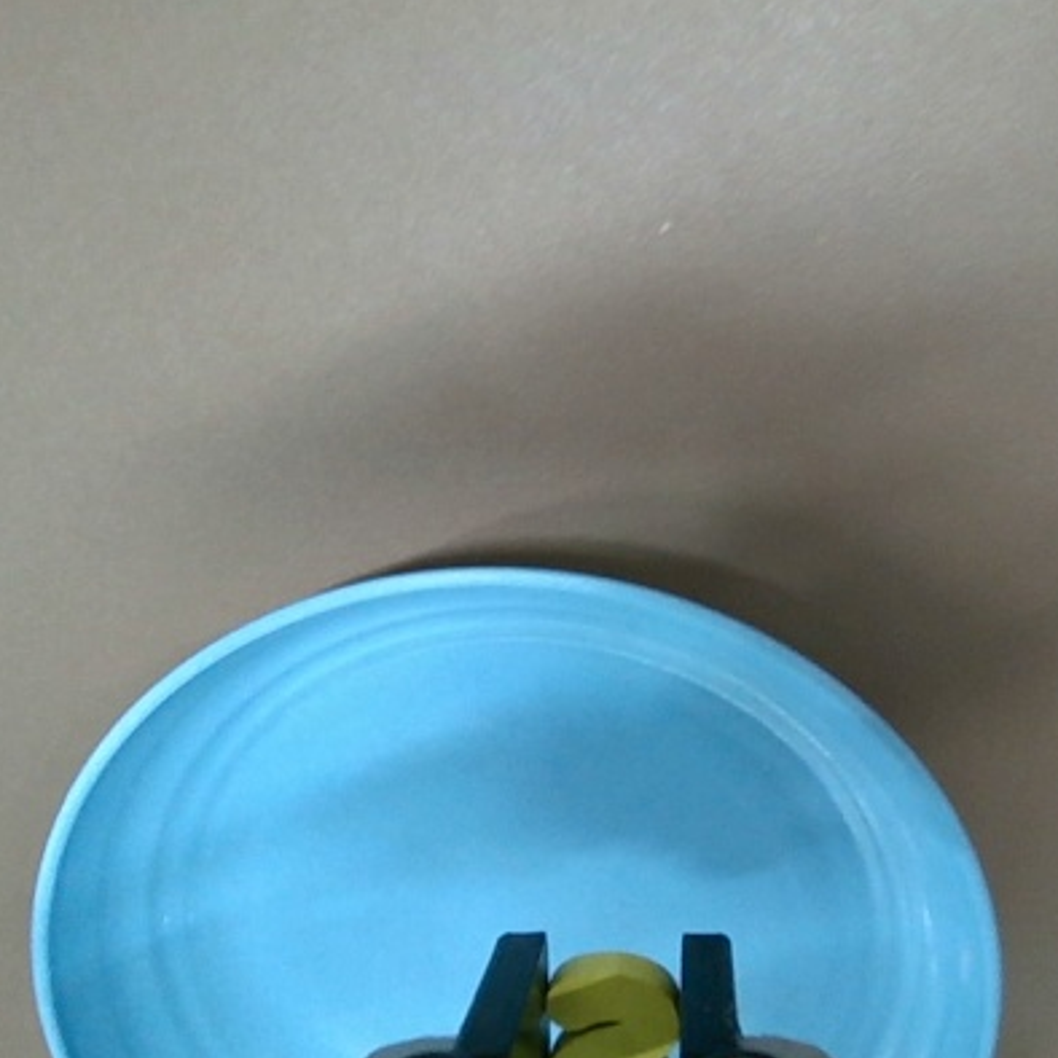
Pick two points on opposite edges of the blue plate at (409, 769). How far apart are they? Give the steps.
Actual size ≈ 17.7 cm
Edges: (43, 863), (955, 821)
Size in the image = √((955 − 43)² + (863 − 821)²) = 913 px
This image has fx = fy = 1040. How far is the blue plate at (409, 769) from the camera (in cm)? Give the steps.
Distance from the camera = focal length × actual size ÷ size in the image = 1040 × 17.7 ÷ 913 = 20.2 cm
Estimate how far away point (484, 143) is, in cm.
18.4
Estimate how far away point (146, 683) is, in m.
0.218
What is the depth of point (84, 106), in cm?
18.2
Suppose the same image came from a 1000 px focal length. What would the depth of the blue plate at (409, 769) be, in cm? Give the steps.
Distance from the camera = focal length × actual size ÷ size in the image = 1000 × 17.7 ÷ 913 = 19.4 cm
